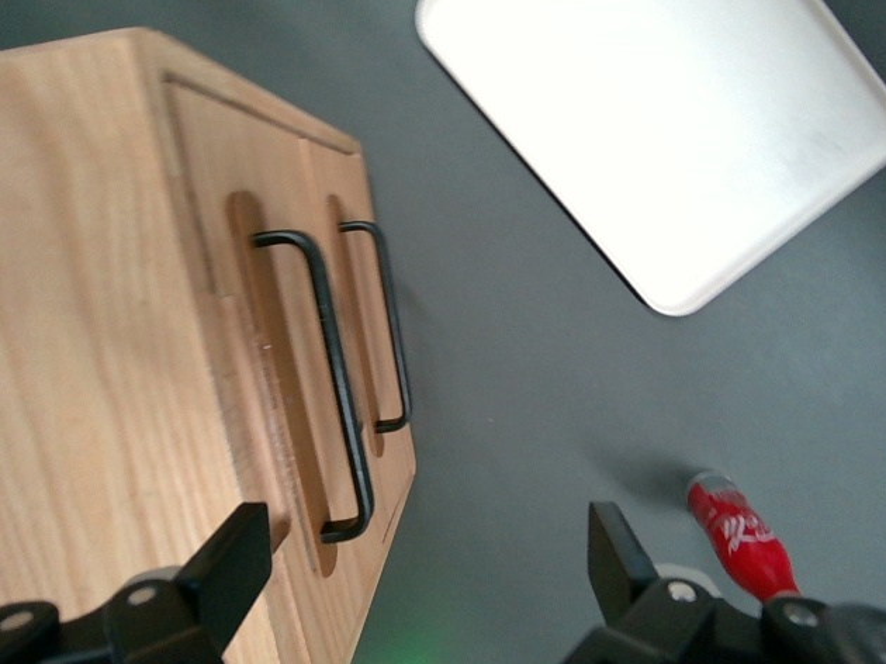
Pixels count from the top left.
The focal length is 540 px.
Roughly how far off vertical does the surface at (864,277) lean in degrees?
90°
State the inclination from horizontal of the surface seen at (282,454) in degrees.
86°
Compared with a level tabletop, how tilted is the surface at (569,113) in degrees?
1°
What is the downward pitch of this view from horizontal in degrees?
75°
